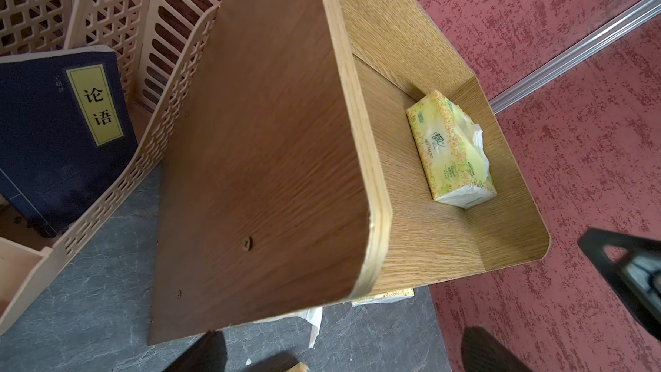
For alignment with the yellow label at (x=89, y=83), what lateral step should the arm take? Something like 0.264 m left.
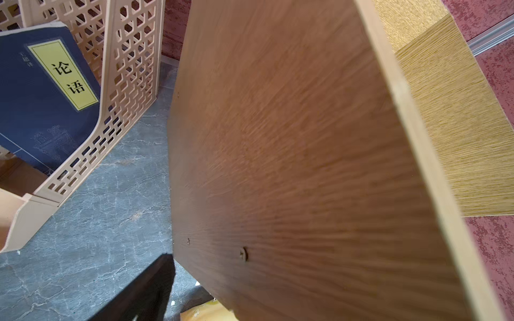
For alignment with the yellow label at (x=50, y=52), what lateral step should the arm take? Something like 0.244 m left.
